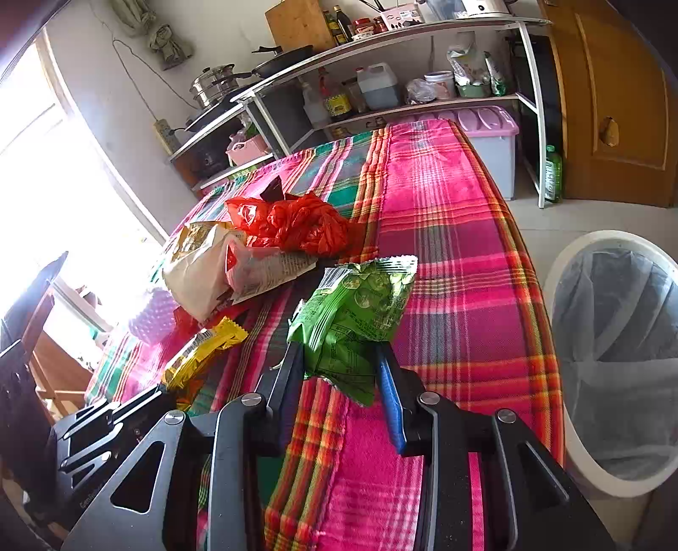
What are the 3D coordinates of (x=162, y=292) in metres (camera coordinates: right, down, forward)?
(-0.185, 0.008, 0.231)

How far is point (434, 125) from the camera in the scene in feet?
1.092

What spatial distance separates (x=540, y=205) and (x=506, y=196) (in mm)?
152

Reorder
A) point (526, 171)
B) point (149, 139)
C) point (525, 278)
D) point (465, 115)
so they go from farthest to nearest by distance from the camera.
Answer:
1. point (149, 139)
2. point (526, 171)
3. point (465, 115)
4. point (525, 278)

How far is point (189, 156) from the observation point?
1.211 metres

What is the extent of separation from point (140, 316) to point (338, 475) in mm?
240

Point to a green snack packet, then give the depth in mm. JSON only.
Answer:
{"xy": [360, 314], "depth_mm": 119}

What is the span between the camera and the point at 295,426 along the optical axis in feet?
0.437

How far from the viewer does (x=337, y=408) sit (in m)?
0.130

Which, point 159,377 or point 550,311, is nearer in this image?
point 550,311

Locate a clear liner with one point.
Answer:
(614, 359)

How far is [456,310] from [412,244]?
6.7cm

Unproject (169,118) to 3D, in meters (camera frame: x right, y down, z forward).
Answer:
(-0.973, -0.969, 1.047)

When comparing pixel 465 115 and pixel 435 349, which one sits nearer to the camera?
pixel 435 349

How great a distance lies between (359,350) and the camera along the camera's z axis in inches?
4.52

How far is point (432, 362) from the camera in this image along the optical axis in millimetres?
127

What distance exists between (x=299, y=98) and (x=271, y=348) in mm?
1317

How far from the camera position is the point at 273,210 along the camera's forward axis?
0.198m

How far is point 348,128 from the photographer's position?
113.6 cm
